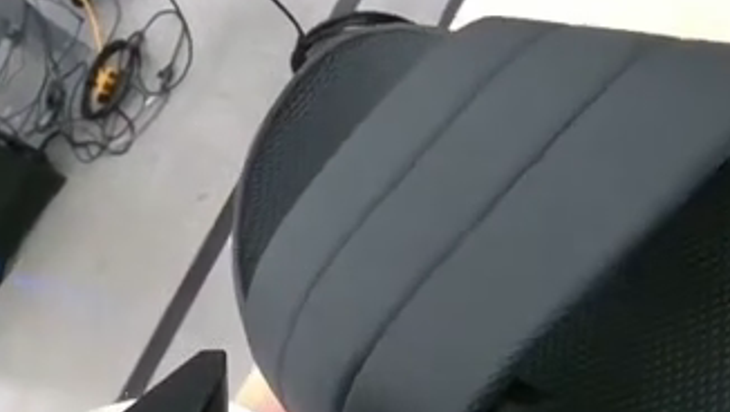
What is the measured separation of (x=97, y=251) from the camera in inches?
76.86

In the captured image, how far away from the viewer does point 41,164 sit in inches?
85.16

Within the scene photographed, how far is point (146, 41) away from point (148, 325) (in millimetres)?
960

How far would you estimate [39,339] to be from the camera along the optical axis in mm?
1938

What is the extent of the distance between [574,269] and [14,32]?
265.8 cm

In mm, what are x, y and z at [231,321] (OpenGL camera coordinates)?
(-300, -258, -1587)

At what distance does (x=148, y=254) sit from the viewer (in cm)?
182.8

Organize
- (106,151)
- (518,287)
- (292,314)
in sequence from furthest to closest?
(106,151) > (292,314) > (518,287)

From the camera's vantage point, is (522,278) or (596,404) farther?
(596,404)

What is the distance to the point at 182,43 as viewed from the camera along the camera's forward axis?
6.906 ft

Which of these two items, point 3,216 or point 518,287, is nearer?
point 518,287

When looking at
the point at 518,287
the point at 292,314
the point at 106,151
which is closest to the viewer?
the point at 518,287

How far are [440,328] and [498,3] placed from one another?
0.134 m

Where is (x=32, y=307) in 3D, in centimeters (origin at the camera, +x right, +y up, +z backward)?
(-98.4, -30.0, -201.7)

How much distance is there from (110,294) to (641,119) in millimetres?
1909

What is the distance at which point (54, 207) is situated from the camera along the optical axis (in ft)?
7.061

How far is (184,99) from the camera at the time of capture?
6.541 feet

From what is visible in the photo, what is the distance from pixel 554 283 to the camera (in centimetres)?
8.7

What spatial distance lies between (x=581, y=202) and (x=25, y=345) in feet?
7.077

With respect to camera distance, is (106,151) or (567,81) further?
(106,151)

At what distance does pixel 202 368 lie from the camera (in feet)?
0.307

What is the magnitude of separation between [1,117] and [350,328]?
97.58 inches

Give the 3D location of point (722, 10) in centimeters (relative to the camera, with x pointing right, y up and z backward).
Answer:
(7.5, 4.2, -17.0)
